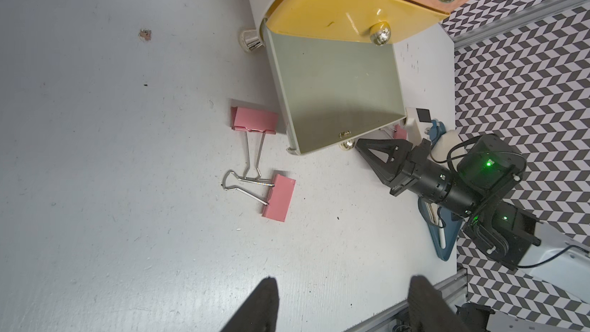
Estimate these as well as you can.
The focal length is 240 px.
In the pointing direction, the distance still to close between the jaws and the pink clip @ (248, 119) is 20.3 centimetres.
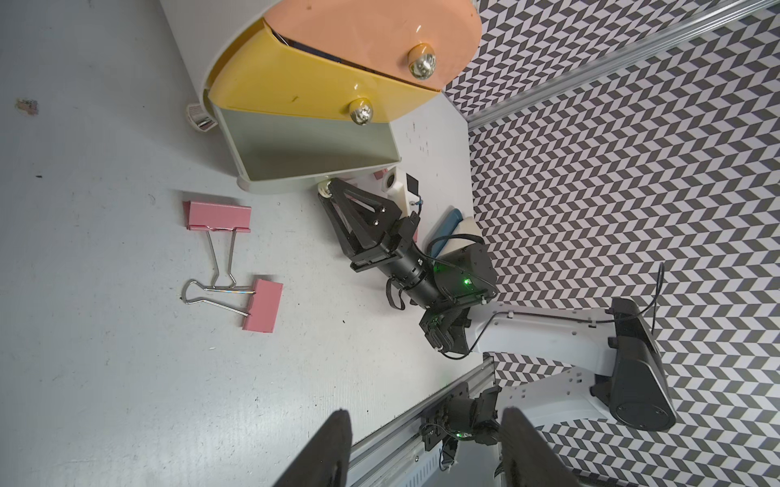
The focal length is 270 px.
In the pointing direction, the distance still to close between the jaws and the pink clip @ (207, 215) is 18.9 centimetres.
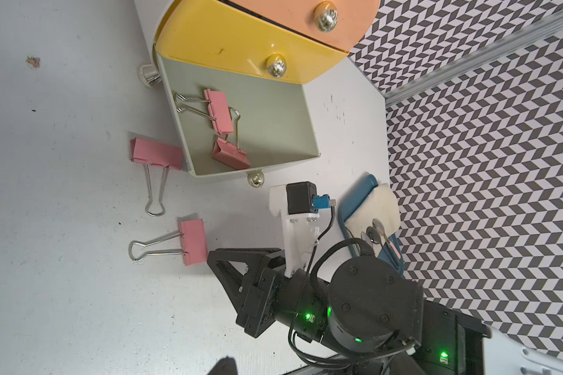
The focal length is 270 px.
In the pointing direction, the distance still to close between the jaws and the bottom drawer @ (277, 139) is 35.6 centimetres.
